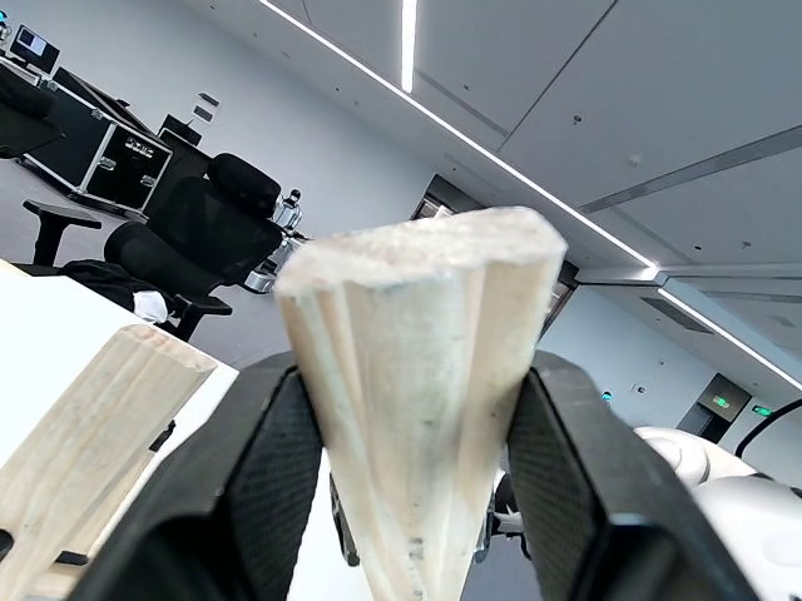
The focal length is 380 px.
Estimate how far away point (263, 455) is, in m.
0.061
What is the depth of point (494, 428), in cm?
8.1
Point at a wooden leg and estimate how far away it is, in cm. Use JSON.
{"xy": [414, 318], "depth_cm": 6.5}
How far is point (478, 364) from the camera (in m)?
0.073
